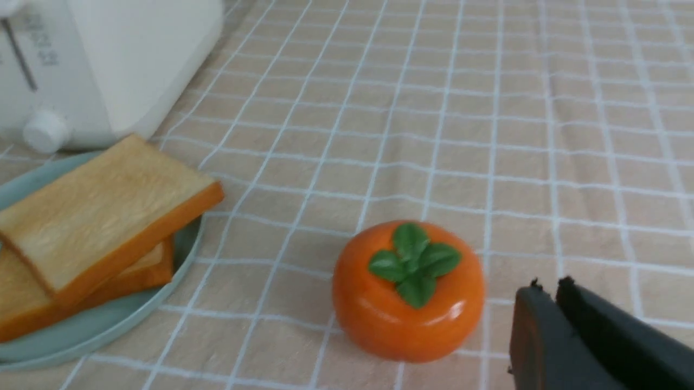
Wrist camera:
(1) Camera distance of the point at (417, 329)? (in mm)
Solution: 256
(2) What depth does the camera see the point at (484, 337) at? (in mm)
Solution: 302
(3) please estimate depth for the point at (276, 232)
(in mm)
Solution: 369
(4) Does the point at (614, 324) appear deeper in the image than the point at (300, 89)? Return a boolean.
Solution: false
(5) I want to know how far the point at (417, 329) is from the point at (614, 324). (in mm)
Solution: 171
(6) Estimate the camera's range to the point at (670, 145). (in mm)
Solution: 421
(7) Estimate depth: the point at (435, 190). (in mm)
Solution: 396
